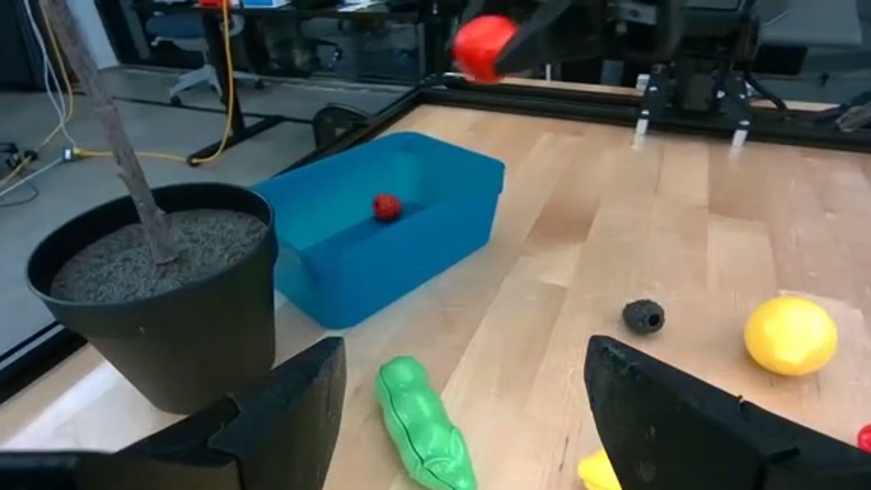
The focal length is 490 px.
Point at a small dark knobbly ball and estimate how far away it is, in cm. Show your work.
Location: (644, 318)
Edge pixels: (625, 321), (662, 312)
Apparent size = √((662 − 625)² + (321 − 312)²) = 38 px
Actual size ≈ 2.3 cm
Depth = focal length × actual size / apparent size = 490 × 2.3 / 38 = 29.7 cm
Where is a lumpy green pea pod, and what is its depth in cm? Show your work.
Location: (425, 436)
Edge pixels: (397, 445), (448, 420)
Apparent size = √((448 − 397)² + (445 − 420)²) = 57 px
Actual size ≈ 2.8 cm
Depth = focal length × actual size / apparent size = 490 × 2.8 / 57 = 24.1 cm
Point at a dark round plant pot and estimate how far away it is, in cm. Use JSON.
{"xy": [188, 341], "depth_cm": 23.9}
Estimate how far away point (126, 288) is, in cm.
24.5
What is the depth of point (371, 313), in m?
0.345
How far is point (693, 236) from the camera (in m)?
0.413
